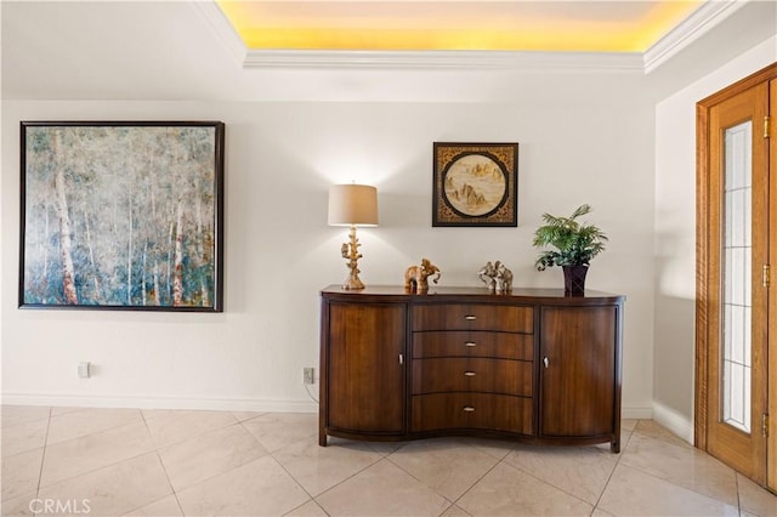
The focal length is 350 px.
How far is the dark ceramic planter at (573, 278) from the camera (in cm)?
223.6
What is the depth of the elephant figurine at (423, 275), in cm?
225.4
